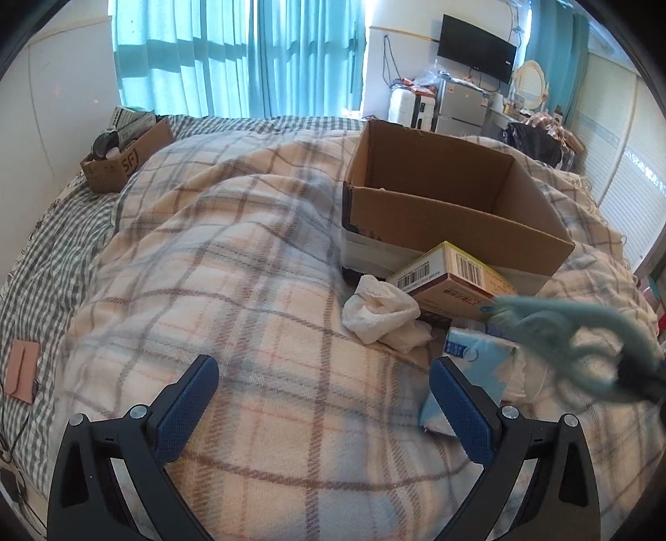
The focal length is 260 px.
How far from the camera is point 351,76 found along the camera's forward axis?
5.396 feet

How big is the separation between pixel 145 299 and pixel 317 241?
0.17 meters

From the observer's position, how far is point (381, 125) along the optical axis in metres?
0.28

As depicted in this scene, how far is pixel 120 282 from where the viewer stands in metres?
0.17

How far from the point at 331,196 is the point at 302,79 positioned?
212.9cm

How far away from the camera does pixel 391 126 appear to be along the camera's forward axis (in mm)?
273

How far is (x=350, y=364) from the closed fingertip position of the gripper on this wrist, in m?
0.03

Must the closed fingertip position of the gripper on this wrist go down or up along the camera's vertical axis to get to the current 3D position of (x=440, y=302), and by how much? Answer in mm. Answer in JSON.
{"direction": "up", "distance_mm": 22}

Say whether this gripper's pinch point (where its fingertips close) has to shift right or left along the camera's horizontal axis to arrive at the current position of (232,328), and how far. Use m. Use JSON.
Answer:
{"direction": "left", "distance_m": 0.052}

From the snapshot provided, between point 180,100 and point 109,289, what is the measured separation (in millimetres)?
1138

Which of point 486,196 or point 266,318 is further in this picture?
point 486,196

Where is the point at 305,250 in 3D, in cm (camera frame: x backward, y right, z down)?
(-23.6, -1.6, -3.3)

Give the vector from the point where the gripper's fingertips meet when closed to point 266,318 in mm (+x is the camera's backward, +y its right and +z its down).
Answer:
(-22, -34, -15)

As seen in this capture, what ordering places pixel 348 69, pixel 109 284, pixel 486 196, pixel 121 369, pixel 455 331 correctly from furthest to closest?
pixel 348 69 > pixel 486 196 > pixel 109 284 > pixel 455 331 > pixel 121 369

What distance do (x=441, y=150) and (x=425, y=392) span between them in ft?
0.96

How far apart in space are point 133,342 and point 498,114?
250.4 centimetres

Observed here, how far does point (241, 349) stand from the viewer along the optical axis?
0.428ft

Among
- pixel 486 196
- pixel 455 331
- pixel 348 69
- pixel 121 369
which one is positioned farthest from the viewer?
pixel 348 69

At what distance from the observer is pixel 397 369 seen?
17.0 cm

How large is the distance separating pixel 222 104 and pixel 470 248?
171.2 cm

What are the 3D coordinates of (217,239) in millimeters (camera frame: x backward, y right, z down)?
(-194, -86, -38)

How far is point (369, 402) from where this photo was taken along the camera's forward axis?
0.14 meters

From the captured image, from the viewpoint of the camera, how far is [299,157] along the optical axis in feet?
1.14

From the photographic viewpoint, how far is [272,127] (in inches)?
20.07

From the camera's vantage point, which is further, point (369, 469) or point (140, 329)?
point (140, 329)

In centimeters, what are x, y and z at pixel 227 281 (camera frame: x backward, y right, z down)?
(-16.8, -6.6, -0.2)

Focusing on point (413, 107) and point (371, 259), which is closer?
point (371, 259)
